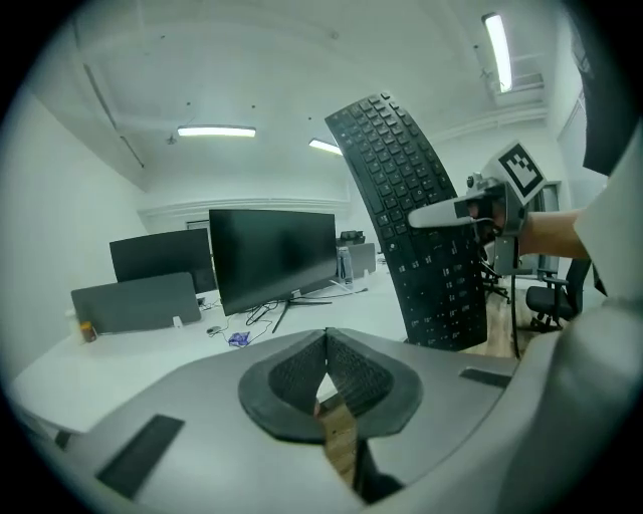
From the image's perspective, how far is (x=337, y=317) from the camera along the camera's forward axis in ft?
1.99

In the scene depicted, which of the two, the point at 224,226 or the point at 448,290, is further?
the point at 224,226

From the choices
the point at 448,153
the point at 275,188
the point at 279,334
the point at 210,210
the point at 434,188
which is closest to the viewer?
the point at 434,188

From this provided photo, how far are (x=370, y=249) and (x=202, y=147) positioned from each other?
3914 millimetres

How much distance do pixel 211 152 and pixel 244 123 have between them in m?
1.03

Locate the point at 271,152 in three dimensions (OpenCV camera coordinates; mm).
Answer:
(-1244, -2528, 3184)

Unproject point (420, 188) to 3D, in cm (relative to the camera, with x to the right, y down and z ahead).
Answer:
(13.0, -9.0, 17.3)

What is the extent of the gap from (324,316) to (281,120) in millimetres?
3420

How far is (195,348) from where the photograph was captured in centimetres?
40.0

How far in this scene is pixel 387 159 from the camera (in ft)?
0.60

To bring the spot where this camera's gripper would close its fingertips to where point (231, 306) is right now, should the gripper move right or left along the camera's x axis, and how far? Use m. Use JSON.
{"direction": "left", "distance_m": 0.329}

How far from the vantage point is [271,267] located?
58.5 cm

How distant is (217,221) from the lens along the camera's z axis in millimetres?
430

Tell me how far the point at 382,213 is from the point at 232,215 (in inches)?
18.81

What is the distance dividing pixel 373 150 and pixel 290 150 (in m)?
4.07

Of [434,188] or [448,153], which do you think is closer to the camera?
[434,188]

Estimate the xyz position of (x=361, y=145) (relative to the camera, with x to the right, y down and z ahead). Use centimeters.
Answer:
(5.8, -16.7, 19.6)

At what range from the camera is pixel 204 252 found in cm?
77.1

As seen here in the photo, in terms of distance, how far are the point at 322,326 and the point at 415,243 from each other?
0.48 m

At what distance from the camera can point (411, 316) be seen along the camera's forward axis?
0.19 m

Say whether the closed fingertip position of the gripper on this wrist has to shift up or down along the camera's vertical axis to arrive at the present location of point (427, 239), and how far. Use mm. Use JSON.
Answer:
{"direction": "up", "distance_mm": 74}

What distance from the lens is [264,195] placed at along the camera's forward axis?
10.811ft

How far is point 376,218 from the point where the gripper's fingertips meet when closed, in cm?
15.5

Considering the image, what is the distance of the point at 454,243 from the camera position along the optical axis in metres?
0.16

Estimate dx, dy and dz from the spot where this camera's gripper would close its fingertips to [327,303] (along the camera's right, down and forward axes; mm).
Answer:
(13, 192, 639)

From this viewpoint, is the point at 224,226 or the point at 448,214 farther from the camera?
the point at 224,226

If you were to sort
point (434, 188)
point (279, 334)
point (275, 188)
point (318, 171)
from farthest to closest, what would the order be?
point (318, 171) → point (275, 188) → point (279, 334) → point (434, 188)
